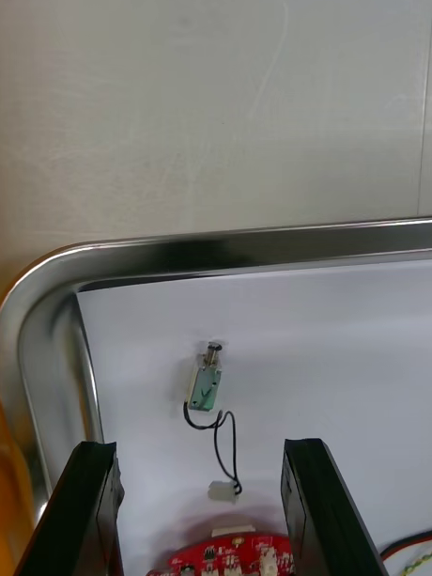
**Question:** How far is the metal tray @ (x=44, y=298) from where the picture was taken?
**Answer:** around 11.6 cm

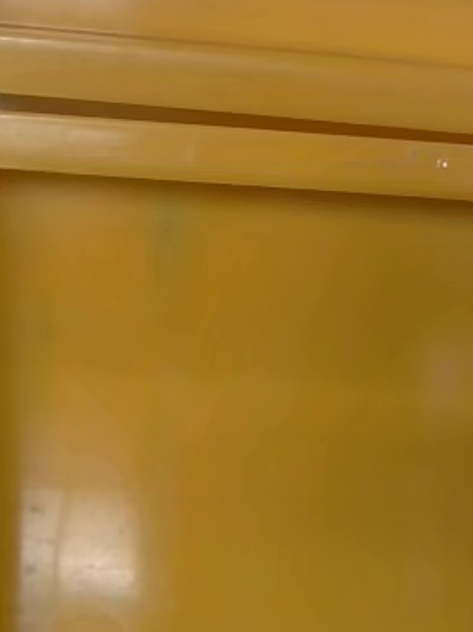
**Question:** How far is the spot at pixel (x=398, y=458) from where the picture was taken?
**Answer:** around 29.3 cm

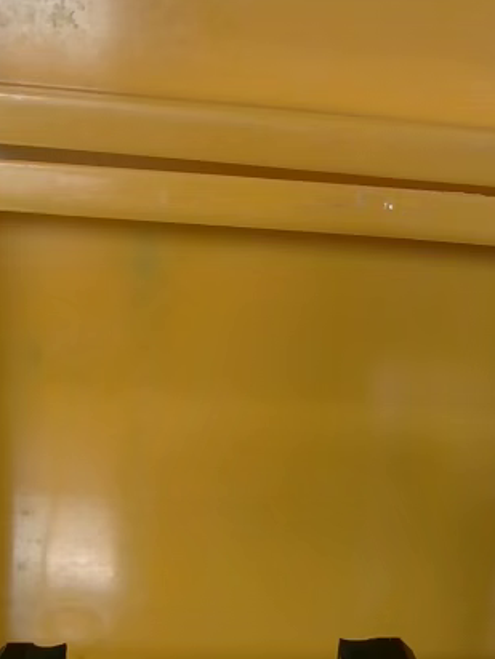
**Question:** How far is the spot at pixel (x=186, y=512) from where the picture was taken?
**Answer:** around 29.6 cm

